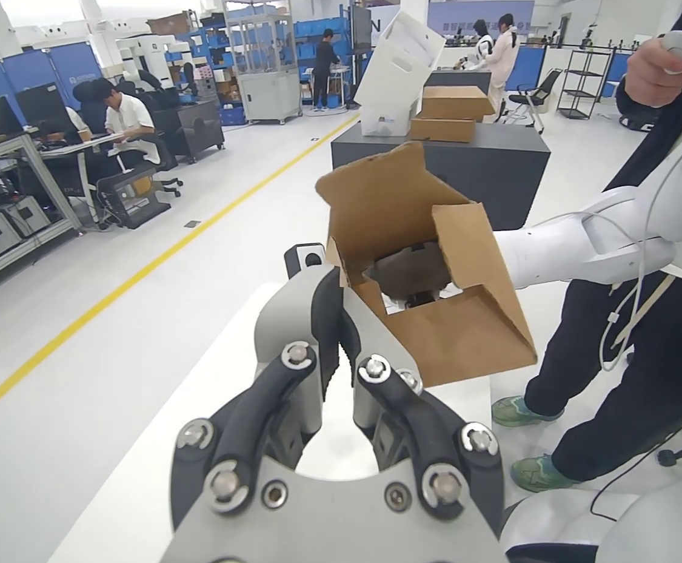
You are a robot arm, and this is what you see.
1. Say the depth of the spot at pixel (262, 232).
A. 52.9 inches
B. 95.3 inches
B
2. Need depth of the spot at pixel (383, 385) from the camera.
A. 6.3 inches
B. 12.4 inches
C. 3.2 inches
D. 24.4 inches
C
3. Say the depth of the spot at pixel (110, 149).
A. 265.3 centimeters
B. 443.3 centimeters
A
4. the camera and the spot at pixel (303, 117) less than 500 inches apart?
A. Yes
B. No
A
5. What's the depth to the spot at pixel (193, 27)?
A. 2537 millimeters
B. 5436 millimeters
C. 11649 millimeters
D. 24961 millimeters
B
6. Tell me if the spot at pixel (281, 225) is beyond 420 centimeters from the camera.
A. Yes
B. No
B
